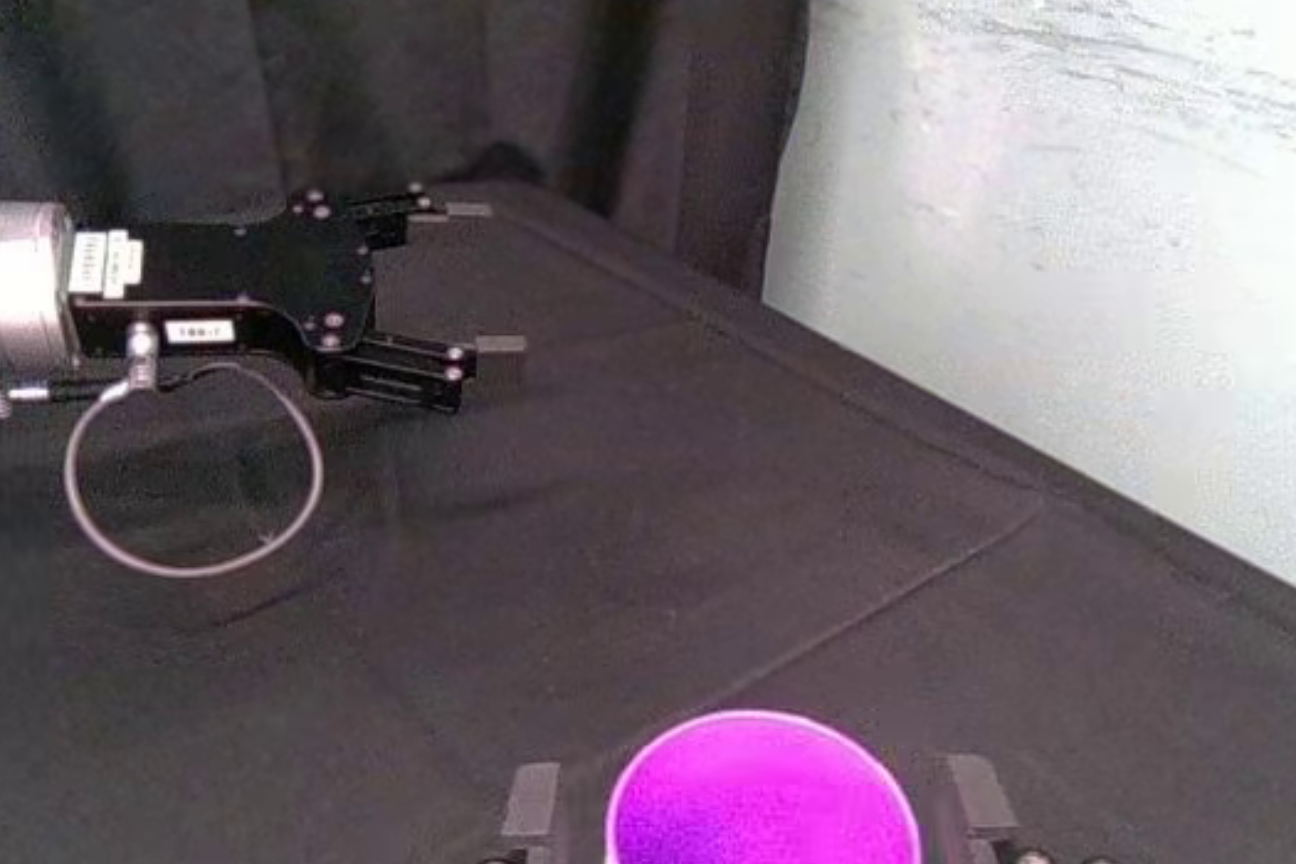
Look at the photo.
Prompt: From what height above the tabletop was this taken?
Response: 26.2 centimeters.

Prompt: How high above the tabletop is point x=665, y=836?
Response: 7.0 centimeters.

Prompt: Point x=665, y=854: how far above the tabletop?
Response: 6.5 centimeters.

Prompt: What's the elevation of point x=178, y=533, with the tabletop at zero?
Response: 0.0 centimeters.

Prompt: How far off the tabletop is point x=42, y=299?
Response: 12.7 centimeters.

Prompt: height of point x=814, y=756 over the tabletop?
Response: 8.9 centimeters.

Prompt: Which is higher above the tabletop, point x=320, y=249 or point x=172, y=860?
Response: Point x=320, y=249.

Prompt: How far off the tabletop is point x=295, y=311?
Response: 11.7 centimeters.

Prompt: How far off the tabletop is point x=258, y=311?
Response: 11.6 centimeters.

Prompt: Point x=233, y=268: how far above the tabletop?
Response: 12.6 centimeters.

